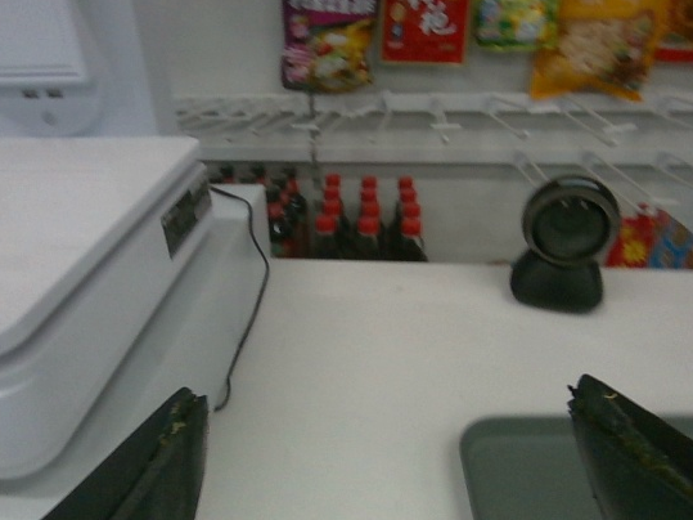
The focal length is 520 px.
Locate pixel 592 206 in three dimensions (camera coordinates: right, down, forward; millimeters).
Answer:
(244, -53, 521)

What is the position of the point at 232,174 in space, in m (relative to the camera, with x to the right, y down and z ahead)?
(-0.233, -0.174, 1.054)

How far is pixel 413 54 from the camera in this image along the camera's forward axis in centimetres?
92.9

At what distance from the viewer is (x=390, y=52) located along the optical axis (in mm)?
933

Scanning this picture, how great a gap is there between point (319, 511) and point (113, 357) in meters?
0.18

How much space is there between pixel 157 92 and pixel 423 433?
0.41 meters

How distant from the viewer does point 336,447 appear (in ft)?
1.30

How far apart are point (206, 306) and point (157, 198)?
93 mm

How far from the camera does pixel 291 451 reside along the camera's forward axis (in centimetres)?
39.5

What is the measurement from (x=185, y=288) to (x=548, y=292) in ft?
1.23

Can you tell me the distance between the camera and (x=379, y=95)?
98.0cm

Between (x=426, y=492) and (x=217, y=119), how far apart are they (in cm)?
87.3

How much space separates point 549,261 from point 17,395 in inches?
19.37

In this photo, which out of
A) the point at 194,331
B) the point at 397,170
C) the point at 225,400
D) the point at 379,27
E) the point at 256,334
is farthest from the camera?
the point at 397,170

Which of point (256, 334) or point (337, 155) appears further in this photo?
point (337, 155)

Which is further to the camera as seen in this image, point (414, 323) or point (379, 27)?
point (379, 27)

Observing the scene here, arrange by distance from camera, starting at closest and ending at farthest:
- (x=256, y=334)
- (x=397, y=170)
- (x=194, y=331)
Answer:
(x=194, y=331)
(x=256, y=334)
(x=397, y=170)

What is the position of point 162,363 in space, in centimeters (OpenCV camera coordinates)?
(-11.5, 6.5, 31.8)

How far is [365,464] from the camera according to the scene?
384mm

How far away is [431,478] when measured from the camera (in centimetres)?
37.1

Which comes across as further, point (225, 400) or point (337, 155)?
point (337, 155)

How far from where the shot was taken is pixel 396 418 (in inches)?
16.70

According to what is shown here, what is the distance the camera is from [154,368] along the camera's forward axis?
0.31 meters
